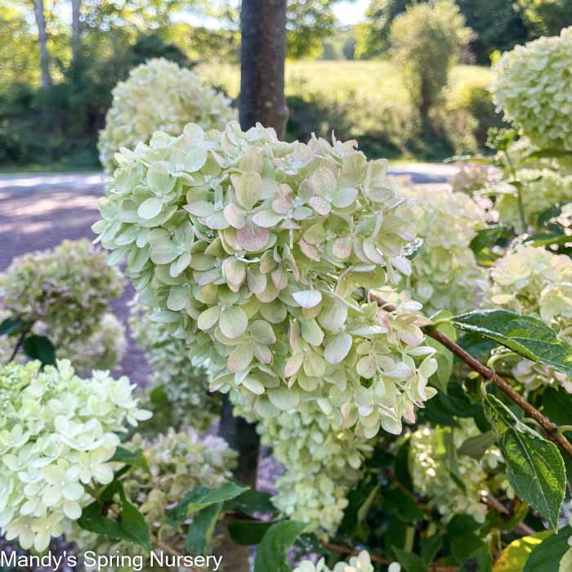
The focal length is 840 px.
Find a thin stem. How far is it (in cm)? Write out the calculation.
Location: (517, 192)
Opposite edges: (507, 151), (525, 231)
Apparent span = sqrt((525 - 507)^2 + (231 - 151)^2) = 82 px
True span ≈ 6.5 cm
Distance = focal length * true span / apparent span = 840 * 6.5 / 82 = 66.6 cm
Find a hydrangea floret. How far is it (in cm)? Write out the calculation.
Location: (274, 269)
Opposite edges: (137, 149), (426, 399)
Apparent span = sqrt((426 - 137)^2 + (399 - 149)^2) = 382 px
True span ≈ 16.8 cm
Distance = focal length * true span / apparent span = 840 * 16.8 / 382 = 36.9 cm
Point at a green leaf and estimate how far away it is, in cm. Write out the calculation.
Location: (529, 461)
Opposite edges: (489, 394), (556, 525)
Apparent span = sqrt((556 - 489)^2 + (525 - 394)^2) = 147 px
True span ≈ 7.0 cm
Distance = focal length * true span / apparent span = 840 * 7.0 / 147 = 40.0 cm
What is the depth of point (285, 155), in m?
0.381
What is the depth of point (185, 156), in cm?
37.3
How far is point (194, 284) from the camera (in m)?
0.370
